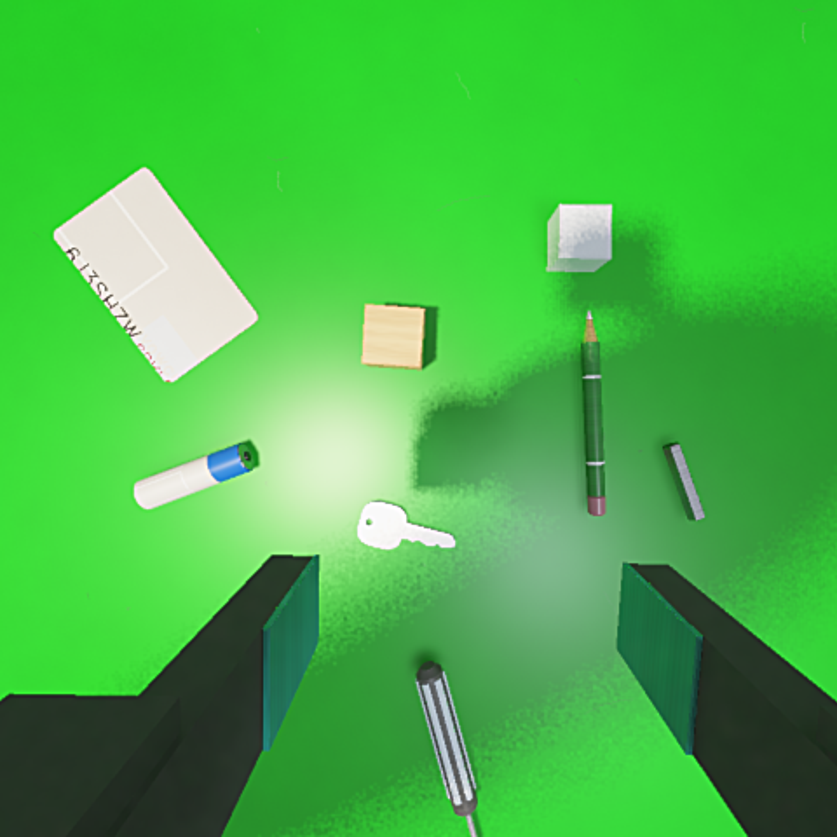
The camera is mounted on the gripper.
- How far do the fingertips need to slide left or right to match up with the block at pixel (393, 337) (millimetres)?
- Left: 27 millimetres
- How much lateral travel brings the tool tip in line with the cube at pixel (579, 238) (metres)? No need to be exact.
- Right: 0.05 metres
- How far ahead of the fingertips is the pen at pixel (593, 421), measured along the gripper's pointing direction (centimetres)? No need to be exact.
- About 10 centimetres
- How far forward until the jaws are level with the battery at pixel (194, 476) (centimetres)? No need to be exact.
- About 10 centimetres
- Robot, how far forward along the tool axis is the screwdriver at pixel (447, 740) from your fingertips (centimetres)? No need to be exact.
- About 9 centimetres
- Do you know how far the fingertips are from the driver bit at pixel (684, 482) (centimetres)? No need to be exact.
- About 15 centimetres
